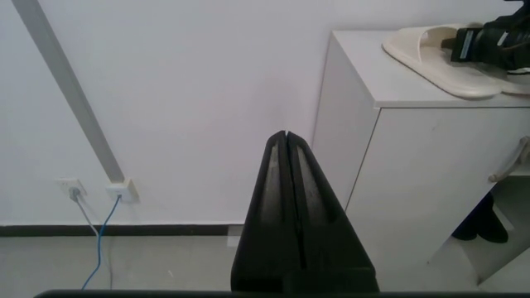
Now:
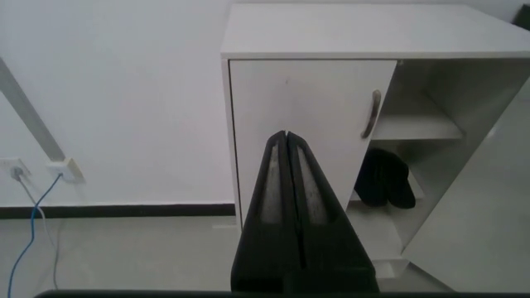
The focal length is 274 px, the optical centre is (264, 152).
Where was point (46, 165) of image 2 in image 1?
[107, 186]
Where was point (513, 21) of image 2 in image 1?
out of view
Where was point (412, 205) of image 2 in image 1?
[505, 241]
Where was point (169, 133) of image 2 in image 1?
[236, 156]
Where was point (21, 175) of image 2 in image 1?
[78, 195]
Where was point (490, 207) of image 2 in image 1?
out of view
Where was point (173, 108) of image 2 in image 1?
[246, 131]
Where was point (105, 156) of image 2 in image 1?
[166, 178]
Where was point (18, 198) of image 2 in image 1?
[71, 216]
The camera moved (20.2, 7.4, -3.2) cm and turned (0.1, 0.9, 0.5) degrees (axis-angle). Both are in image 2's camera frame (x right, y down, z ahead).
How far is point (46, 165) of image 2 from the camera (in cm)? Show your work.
Match in image 1: (107, 186)
Lens distortion: small
Without the rotation = (107, 186) rotated by (-0.1, -0.9, -0.5) degrees = (102, 188)
Parallax in x = 102 - 46 = 56 px
Pixels from centre = 102 - 264 = -162 px
Depth = (focal length * move right - pixels from centre * move ahead) / parallax = (274 * 20.2 - (-162) * (-3.2)) / 56 = (5534.8 - 518.4) / 56 = 5016.4 / 56 = 89.6 cm
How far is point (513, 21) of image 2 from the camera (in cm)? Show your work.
Match in image 1: out of view, so can't triangulate
Depth by eye ≈ 67.3 cm
